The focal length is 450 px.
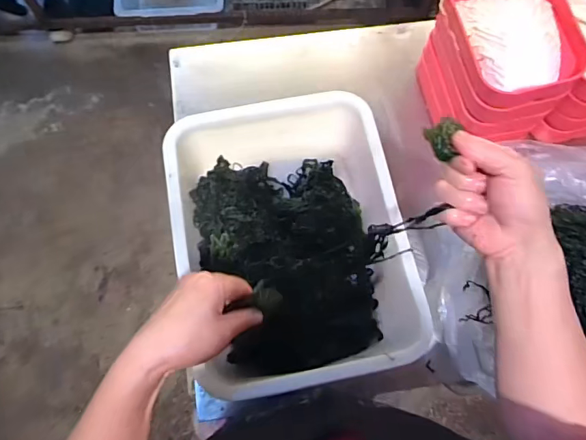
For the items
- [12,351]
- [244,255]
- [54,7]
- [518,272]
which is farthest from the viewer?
[54,7]

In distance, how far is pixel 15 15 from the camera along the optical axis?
154.0cm

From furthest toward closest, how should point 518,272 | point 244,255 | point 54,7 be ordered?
point 54,7 → point 244,255 → point 518,272

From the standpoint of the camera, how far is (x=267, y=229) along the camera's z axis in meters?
0.542

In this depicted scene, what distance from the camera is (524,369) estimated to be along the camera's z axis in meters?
0.384

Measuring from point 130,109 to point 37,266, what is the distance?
562 mm

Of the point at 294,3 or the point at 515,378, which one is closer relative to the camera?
the point at 515,378

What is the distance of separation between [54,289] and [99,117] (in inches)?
22.18

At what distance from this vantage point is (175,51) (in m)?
0.709

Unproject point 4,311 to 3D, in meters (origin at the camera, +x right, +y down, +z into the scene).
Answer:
(-0.824, 0.260, 1.296)

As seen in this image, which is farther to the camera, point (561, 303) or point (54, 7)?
point (54, 7)

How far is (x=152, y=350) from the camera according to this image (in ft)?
1.185

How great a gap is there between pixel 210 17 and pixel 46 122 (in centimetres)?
65.9

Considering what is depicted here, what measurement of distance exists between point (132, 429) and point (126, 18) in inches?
59.38

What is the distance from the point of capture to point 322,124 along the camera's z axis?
0.611m

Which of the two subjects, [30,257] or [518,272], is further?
[30,257]

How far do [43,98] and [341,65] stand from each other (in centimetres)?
123.4

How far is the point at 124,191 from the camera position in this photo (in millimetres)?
1394

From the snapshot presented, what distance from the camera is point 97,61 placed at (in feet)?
5.024

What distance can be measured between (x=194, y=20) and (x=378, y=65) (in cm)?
108.5

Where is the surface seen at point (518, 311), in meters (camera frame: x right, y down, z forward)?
(0.188, 0.077, 0.379)

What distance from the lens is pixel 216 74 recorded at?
697 millimetres

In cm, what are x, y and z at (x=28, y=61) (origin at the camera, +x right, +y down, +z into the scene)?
(-89.7, -53.6, 153.7)
